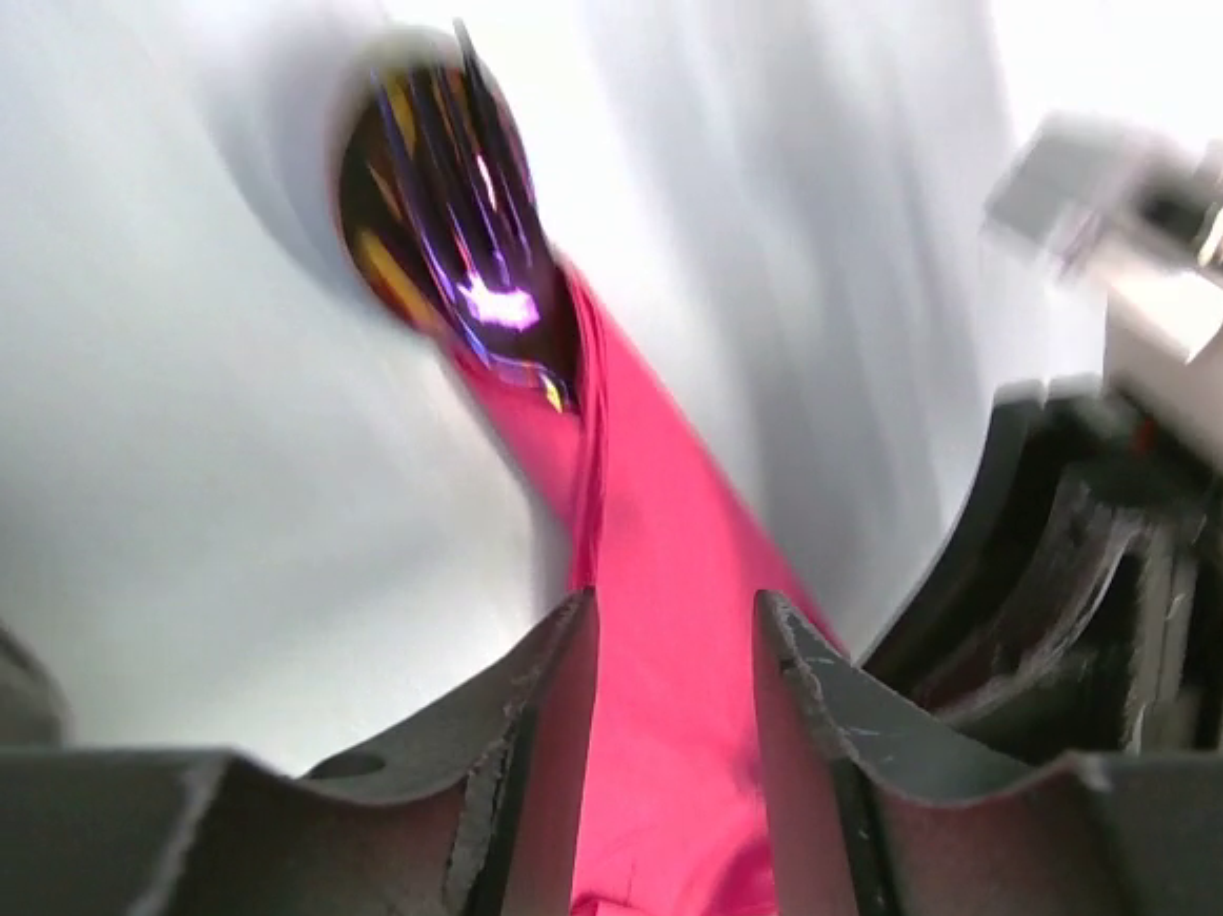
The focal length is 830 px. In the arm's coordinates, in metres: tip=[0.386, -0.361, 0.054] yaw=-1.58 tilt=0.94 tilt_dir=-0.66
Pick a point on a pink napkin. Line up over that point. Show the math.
Pink napkin: pixel (670, 862)
Spot straight below the gripper: (546, 565)
Error right in the image ≈ 0.035 m
Error up in the image ≈ -0.088 m
Image right, in the arm's axes = (cos(yaw), sin(yaw)) = (cos(-1.58), sin(-1.58)) = (-0.009, -1.000)
Image up, in the arm's axes = (-sin(yaw), cos(yaw)) = (1.000, -0.009)
Move = error right × image right + error up × image up = 0.035 × (-0.009, -1.000) + (-0.088) × (1.000, -0.009) = (-0.088, -0.034) m
Target = tip + move = (0.386, -0.361) + (-0.088, -0.034) = (0.298, -0.395) m
Length of the move = √((-0.088)² + (-0.034)²) = 0.094 m
Lined up to begin with (within 0.02 m)? 0.094 ≥ 0.02, so no
